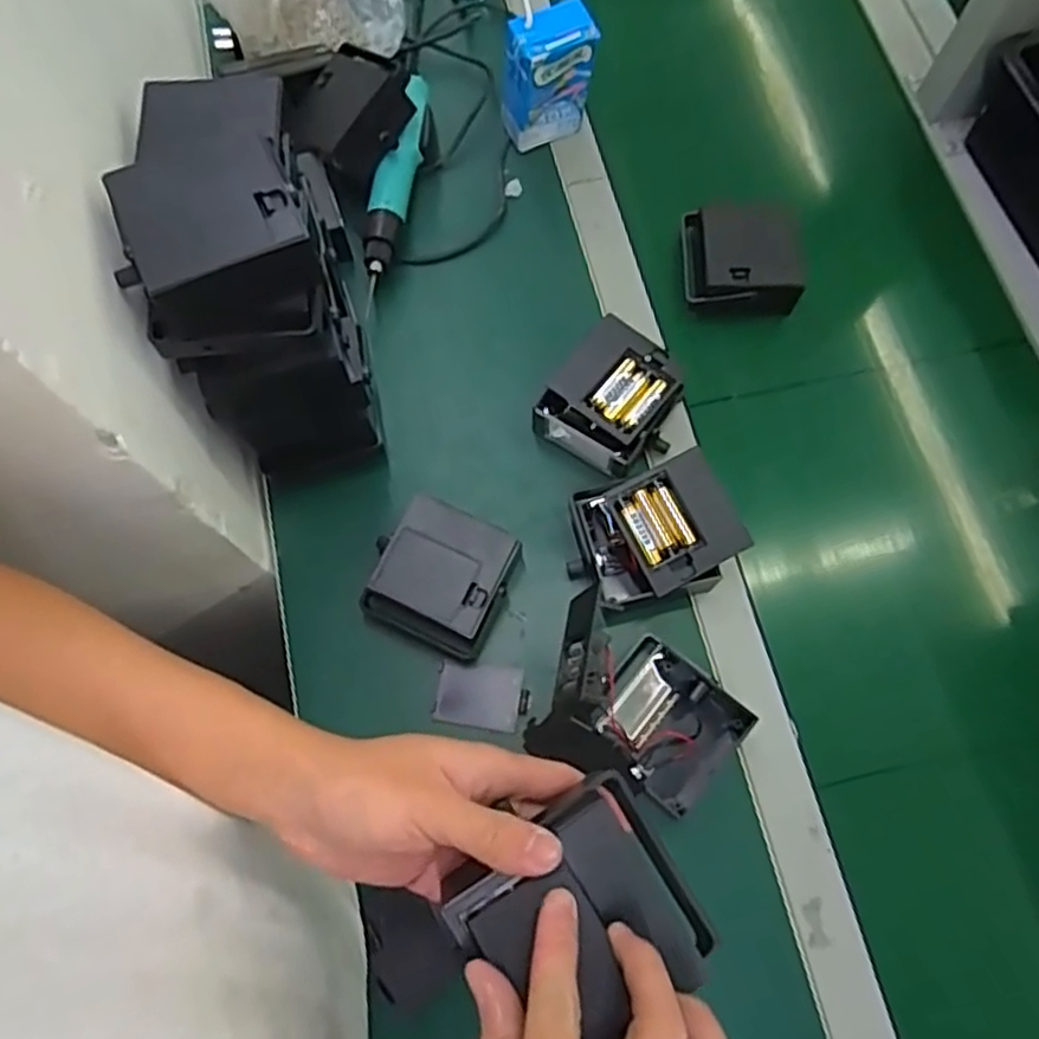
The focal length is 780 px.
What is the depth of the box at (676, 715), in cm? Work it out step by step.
Opposite edges: (615, 673), (725, 759)
True size ≈ 9.4 cm
Size in pixels = √((725 - 615)² + (759 - 673)²) = 140 px
Distance = focal length · true size / size in pixels = 780 · 9.4 / 140 = 52.4 cm
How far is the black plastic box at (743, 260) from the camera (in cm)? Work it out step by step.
Opposite edges: (681, 259), (804, 260)
True size ≈ 10.4 cm
Size in pixels = √((804 - 681)² + (260 - 259)²) = 123 px
Distance = focal length · true size / size in pixels = 780 · 10.4 / 123 = 66.0 cm
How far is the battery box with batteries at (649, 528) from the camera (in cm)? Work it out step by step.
Opposite edges: (568, 573), (734, 507)
True size ≈ 12.9 cm
Size in pixels = √((734 - 568)² + (573 - 507)²) = 179 px
Distance = focal length · true size / size in pixels = 780 · 12.9 / 179 = 56.2 cm
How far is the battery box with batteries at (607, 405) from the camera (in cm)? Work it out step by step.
Opposite edges: (650, 340), (569, 454)
True size ≈ 10.8 cm
Size in pixels = √((650 - 569)² + (454 - 340)²) = 140 px
Distance = focal length · true size / size in pixels = 780 · 10.8 / 140 = 60.2 cm
